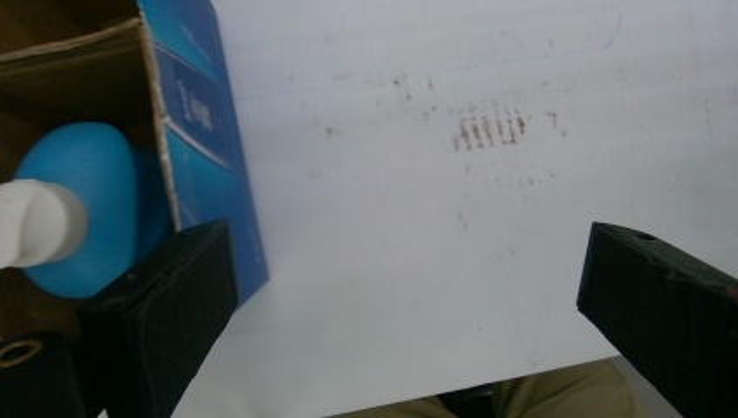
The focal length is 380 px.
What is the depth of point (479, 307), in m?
0.358
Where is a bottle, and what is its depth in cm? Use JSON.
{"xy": [82, 209], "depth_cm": 15.7}
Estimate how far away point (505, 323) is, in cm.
36.1
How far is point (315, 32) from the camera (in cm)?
34.0
